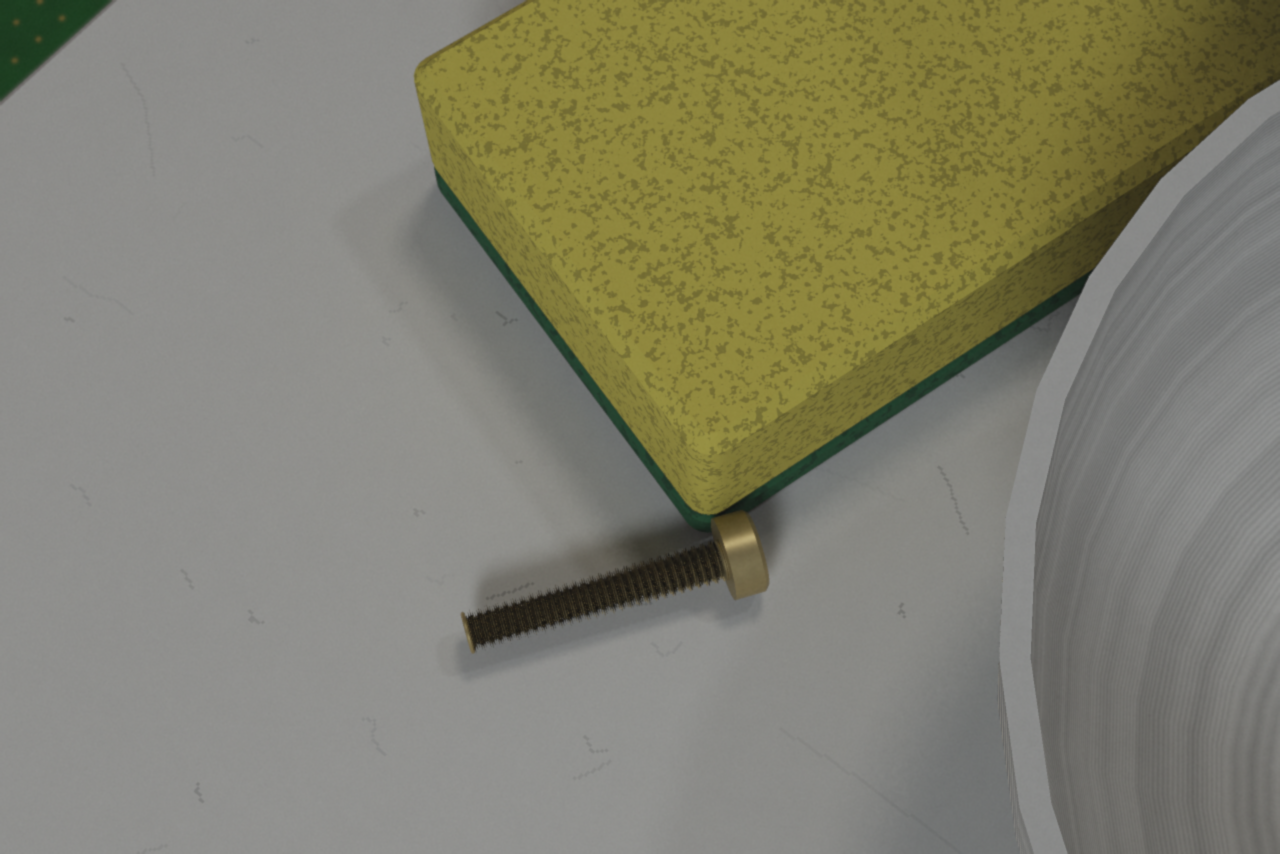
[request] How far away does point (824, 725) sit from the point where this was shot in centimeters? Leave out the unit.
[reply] 25.8
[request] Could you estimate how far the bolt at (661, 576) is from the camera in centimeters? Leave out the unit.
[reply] 25.9
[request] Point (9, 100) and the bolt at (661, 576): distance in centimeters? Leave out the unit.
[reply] 12.8
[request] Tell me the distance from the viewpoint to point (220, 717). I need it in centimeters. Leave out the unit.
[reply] 26.0
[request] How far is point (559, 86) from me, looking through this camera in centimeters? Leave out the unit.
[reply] 26.3
